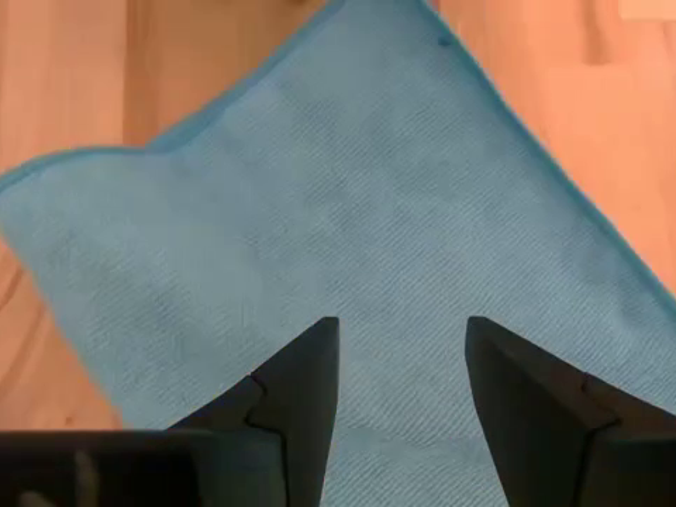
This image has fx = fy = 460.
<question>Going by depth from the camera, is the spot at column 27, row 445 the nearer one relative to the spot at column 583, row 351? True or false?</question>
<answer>true</answer>
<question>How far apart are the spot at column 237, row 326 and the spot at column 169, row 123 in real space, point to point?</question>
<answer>approx 3.5 inches</answer>
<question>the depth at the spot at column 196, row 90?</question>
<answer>Approximately 7.7 inches.</answer>
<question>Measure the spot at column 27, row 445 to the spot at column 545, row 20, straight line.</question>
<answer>Looks like 10.0 inches.</answer>
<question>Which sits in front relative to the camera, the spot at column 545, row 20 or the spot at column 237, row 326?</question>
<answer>The spot at column 237, row 326 is closer.</answer>
